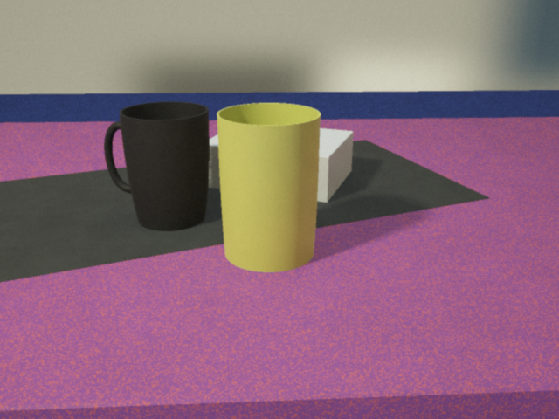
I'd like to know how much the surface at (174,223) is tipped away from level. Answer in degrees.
Around 81°
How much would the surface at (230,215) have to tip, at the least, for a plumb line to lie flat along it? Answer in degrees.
Around 2°
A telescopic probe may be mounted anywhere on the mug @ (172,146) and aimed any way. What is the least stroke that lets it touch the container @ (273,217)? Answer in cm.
Around 5.2 centimeters
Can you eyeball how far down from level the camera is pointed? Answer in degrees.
Around 22°
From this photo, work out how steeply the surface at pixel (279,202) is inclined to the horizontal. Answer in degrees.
Around 89°
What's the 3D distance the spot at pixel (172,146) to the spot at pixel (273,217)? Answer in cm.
Around 15.2 centimeters
